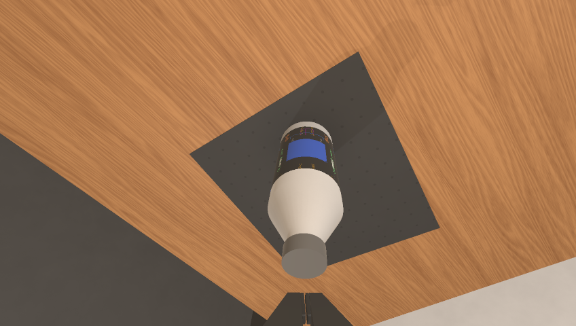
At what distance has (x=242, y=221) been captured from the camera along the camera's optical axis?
39.3cm

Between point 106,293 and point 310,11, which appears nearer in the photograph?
point 310,11

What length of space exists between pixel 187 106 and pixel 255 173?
0.115 m

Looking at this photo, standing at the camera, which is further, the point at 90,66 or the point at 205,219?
the point at 205,219

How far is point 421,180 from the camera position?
33.6 centimetres

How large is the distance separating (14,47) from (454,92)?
473 mm

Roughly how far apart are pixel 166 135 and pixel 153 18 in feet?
0.422

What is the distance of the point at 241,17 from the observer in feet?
0.837

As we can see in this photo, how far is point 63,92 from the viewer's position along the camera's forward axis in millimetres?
307

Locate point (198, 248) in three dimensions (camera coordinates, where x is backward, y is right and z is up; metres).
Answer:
(-0.430, -0.146, -0.139)

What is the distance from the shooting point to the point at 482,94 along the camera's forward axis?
277 mm

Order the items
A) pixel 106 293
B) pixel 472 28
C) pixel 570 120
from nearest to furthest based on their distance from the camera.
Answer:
pixel 472 28 → pixel 570 120 → pixel 106 293

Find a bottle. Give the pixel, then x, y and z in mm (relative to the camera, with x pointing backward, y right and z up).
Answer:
[305,198], at (-194, 13, -26)

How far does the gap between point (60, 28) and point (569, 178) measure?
0.599m

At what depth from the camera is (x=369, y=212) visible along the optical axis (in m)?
0.367

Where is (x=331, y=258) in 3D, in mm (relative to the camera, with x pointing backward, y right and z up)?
(-419, 70, -152)

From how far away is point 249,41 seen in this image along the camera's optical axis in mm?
266

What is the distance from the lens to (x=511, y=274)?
0.412m
